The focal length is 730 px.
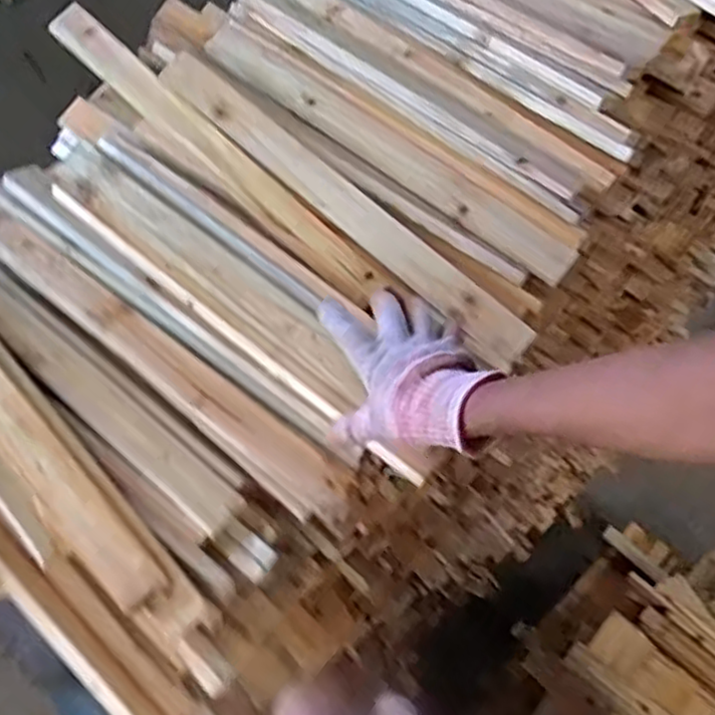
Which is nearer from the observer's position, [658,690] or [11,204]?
[11,204]

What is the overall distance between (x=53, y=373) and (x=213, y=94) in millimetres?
342

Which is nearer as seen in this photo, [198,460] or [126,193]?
[198,460]

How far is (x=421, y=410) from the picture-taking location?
552 millimetres

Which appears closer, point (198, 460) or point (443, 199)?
point (198, 460)

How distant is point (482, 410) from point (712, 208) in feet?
3.525

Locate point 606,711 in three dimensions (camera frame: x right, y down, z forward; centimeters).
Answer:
(39.4, 56.2, 115.7)

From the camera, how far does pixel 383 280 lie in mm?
748

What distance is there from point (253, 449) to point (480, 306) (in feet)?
0.863

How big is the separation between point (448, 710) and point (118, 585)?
138.5cm

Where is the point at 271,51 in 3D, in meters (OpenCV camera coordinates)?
(-0.101, -0.358, 0.854)

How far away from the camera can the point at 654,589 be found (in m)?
1.854

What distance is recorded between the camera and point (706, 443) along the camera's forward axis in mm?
412

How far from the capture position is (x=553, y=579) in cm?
222.9

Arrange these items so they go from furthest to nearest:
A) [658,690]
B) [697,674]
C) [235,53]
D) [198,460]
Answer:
[697,674]
[658,690]
[235,53]
[198,460]

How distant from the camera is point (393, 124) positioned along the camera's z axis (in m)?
0.810

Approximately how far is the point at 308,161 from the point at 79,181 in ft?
0.793

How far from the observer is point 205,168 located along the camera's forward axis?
79.0 centimetres

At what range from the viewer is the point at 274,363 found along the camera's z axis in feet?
2.306

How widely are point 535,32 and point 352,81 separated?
0.685 ft

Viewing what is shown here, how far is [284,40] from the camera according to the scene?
0.861 meters

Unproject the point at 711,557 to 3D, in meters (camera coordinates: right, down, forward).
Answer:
(1.053, 0.596, 2.169)

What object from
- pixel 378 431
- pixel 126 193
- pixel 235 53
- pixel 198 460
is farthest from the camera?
pixel 235 53
